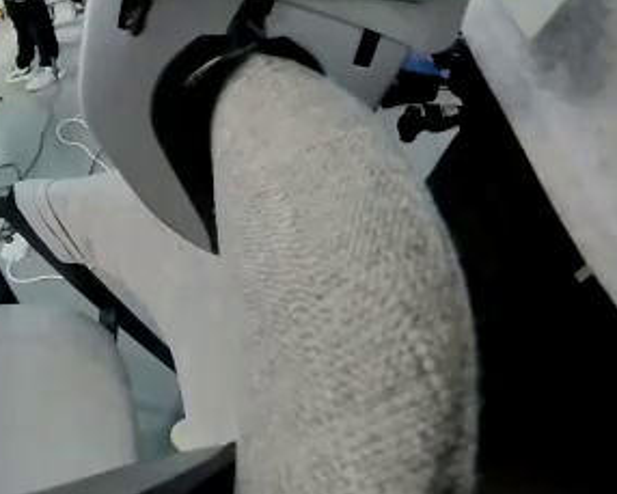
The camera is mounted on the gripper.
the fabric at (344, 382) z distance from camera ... 59mm
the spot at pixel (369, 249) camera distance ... 65mm
